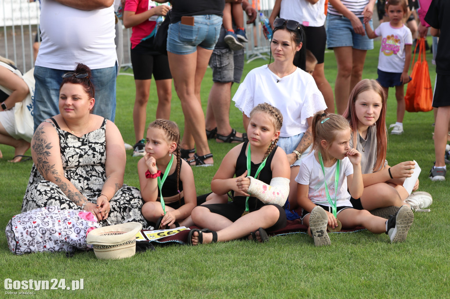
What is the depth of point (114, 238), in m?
5.727
